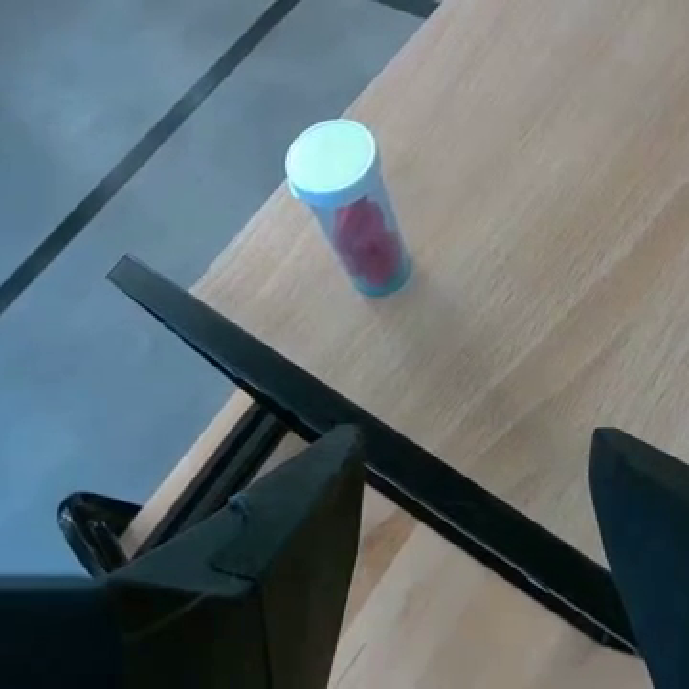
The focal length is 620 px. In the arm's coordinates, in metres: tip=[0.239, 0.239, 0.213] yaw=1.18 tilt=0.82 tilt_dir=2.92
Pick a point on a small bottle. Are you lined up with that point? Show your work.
Small bottle: at (333, 169)
Where the gripper would land if lowered straight down: (510, 513)
Error right in the image ≈ -0.041 m
Error up in the image ≈ 0.088 m
Image right, in the arm's axes = (cos(yaw), sin(yaw)) = (cos(1.18), sin(1.18)) = (0.381, 0.925)
Image up, in the arm's axes = (-sin(yaw), cos(yaw)) = (-0.925, 0.381)
Move = error right × image right + error up × image up = -0.041 × (0.381, 0.925) + 0.088 × (-0.925, 0.381) = (-0.097, -0.004) m
Goal = tip + move = (0.239, 0.239) + (-0.097, -0.004) = (0.142, 0.235) m
Distance to move = √((-0.097)² + (-0.004)²) = 0.097 m
Lined up (within 0.02 m)? 0.097 ≥ 0.02, so no
